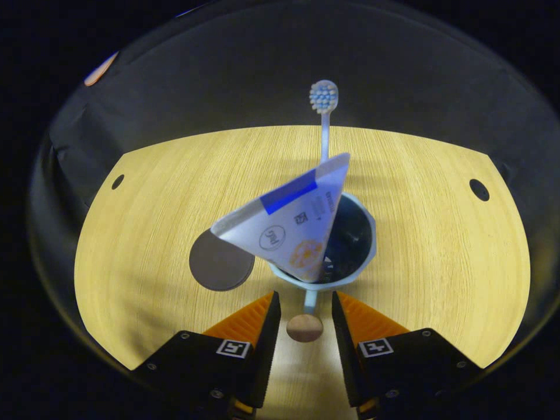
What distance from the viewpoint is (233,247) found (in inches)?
9.05

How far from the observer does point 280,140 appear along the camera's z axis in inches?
12.65

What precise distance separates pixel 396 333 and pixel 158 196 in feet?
1.337

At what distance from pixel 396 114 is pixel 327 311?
0.352 m

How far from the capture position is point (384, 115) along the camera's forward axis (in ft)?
0.816

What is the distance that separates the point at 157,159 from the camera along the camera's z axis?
389mm

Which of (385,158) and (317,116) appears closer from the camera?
(385,158)

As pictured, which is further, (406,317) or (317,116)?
(317,116)

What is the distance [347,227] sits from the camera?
5.83 inches

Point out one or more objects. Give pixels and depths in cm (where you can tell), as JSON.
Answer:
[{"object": "dark round coaster", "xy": [220, 261], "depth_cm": 22.2}, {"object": "pale blue cup", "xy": [365, 252], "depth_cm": 11.4}, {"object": "toothbrush", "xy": [324, 96]}, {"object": "wooden desktop", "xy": [441, 251], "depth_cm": 16.7}, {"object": "white toothpaste tube", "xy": [290, 224]}]

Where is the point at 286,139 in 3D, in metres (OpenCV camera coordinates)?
(0.009, -0.146, 0.320)

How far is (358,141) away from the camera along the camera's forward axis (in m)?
0.288

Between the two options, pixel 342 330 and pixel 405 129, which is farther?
pixel 405 129

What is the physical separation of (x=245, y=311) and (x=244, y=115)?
0.361 meters

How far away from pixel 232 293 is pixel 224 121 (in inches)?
14.08

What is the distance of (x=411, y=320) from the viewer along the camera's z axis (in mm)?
134

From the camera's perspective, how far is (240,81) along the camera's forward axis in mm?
232

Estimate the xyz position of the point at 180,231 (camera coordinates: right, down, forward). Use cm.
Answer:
(-15.5, 3.6, 25.8)
